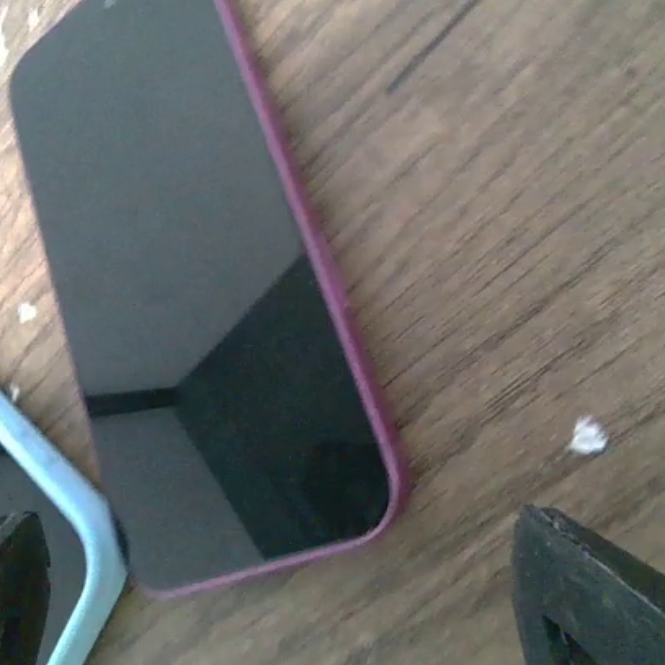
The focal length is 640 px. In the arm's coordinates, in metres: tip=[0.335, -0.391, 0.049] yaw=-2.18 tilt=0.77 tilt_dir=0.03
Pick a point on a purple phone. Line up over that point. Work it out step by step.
Purple phone: pixel (244, 433)
Where the gripper would land: (354, 522)
Gap right in the image ≈ -0.024 m
Gap up in the image ≈ 0.016 m
Image right, in the arm's axes = (cos(yaw), sin(yaw)) = (cos(-2.18), sin(-2.18)) = (-0.572, -0.820)
Image up, in the arm's axes = (-sin(yaw), cos(yaw)) = (0.820, -0.572)
Move = gap right × image right + gap up × image up = -0.024 × (-0.572, -0.820) + 0.016 × (0.820, -0.572) = (0.027, 0.011) m
Target = tip + move = (0.335, -0.391) + (0.027, 0.011) = (0.362, -0.380) m
Distance to move = √(0.027² + 0.011²) = 0.029 m
Lined up before moving (within 0.02 m)? 0.029 ≥ 0.02, so no
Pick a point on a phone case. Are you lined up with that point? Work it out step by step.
Phone case: pixel (44, 464)
Where the gripper would land: (354, 522)
Gap right in the image ≈ -0.080 m
Gap up in the image ≈ 0.009 m
Image right, in the arm's axes = (cos(yaw), sin(yaw)) = (cos(-2.18), sin(-2.18)) = (-0.572, -0.820)
Image up, in the arm's axes = (-sin(yaw), cos(yaw)) = (0.820, -0.572)
Move = gap right × image right + gap up × image up = -0.080 × (-0.572, -0.820) + 0.009 × (0.820, -0.572) = (0.053, 0.060) m
Target = tip + move = (0.335, -0.391) + (0.053, 0.060) = (0.388, -0.331) m
Distance to move = √(0.053² + 0.060²) = 0.080 m
Lined up (within 0.02 m)? 0.080 ≥ 0.02, so no
